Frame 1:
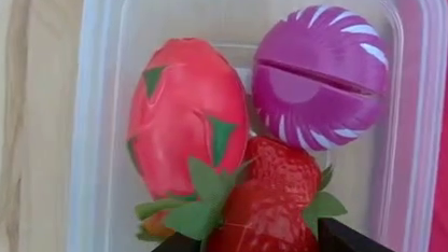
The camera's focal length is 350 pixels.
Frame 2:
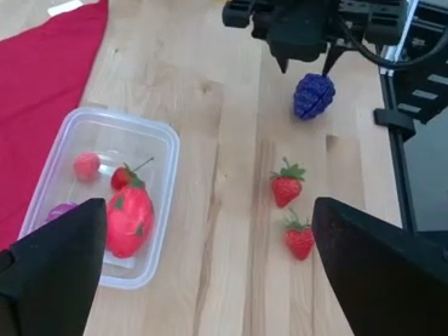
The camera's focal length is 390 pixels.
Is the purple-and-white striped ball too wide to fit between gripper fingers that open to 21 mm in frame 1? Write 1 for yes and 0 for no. 1
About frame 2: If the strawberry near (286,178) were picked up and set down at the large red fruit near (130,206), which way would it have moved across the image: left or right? left
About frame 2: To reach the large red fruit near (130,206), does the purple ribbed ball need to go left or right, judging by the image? left
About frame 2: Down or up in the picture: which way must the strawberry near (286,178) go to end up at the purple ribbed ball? up
